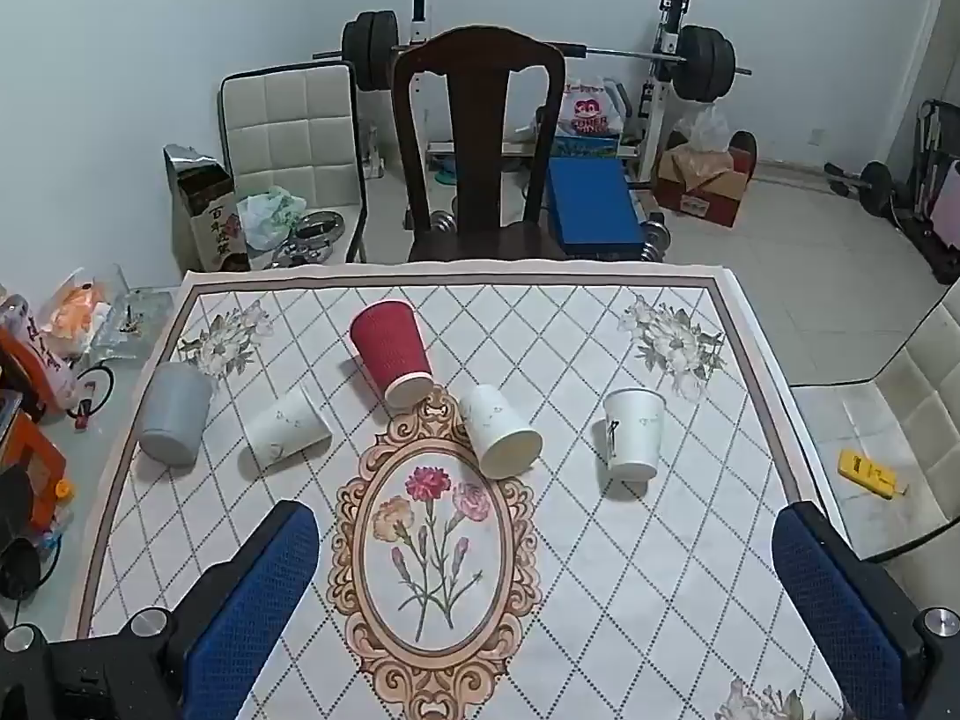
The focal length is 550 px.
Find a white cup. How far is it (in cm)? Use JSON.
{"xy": [507, 444], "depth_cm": 54.6}
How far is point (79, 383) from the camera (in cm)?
59.3
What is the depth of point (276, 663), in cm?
41.3
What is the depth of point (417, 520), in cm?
53.9
